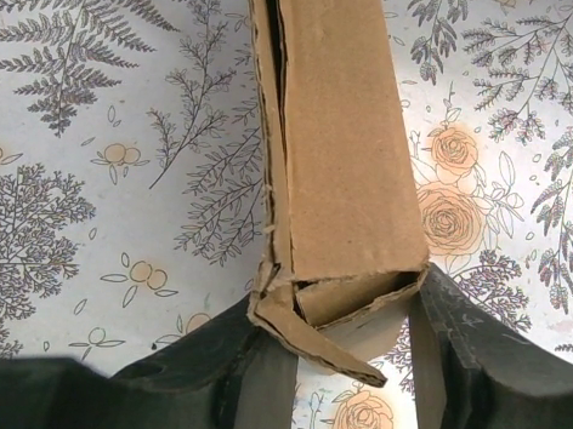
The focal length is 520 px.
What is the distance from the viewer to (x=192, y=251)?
24.9 cm

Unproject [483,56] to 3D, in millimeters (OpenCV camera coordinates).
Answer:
(117, -95, 295)

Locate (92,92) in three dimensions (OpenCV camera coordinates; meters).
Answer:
(-0.095, -0.061, 0.276)

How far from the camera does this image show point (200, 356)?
0.270 ft

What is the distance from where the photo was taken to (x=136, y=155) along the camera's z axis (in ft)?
0.869

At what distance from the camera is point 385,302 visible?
12.0 centimetres

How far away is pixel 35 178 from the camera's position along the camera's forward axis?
0.259 m

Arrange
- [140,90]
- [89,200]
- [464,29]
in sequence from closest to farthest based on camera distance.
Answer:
[89,200]
[140,90]
[464,29]

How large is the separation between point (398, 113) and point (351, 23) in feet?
0.099

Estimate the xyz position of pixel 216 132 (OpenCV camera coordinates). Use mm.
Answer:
(-34, -41, 271)

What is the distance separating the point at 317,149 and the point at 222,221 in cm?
13.9

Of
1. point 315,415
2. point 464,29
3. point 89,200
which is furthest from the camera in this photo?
point 464,29

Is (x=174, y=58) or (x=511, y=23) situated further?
(x=511, y=23)

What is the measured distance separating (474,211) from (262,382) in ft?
0.690

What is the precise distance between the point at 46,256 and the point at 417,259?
0.189 metres

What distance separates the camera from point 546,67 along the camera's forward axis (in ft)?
0.967

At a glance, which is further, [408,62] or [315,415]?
[408,62]

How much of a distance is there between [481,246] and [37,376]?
0.807 feet

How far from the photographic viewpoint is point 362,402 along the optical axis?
8.93 inches

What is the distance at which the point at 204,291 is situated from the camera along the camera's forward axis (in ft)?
0.795

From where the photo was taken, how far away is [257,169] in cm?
26.4

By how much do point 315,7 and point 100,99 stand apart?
16.7 centimetres

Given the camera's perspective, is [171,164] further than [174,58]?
No
